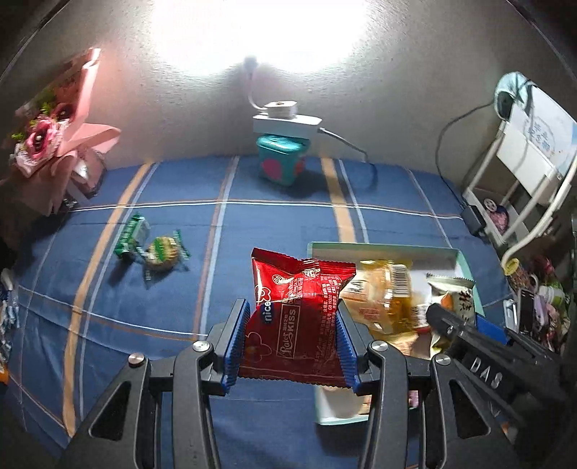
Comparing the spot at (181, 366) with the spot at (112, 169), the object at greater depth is the spot at (112, 169).
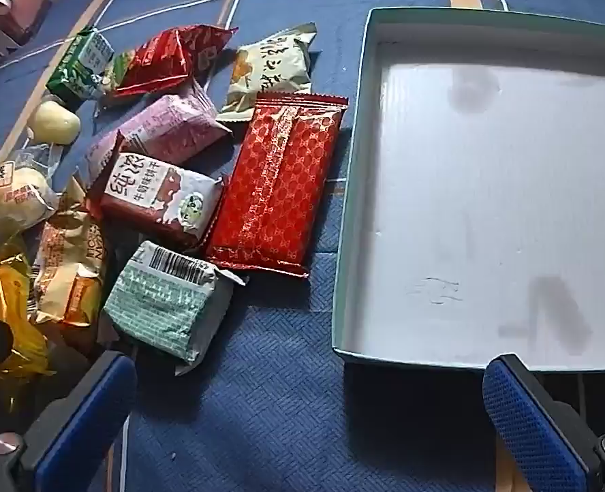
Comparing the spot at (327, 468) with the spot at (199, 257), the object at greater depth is the spot at (199, 257).
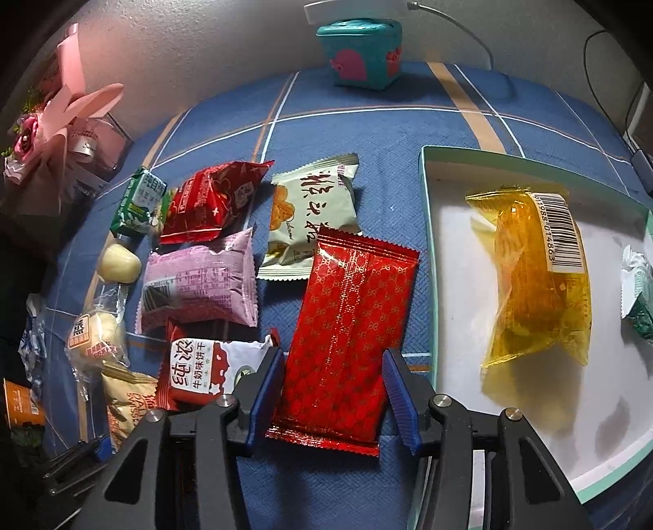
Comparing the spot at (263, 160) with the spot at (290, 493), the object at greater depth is the spot at (263, 160).
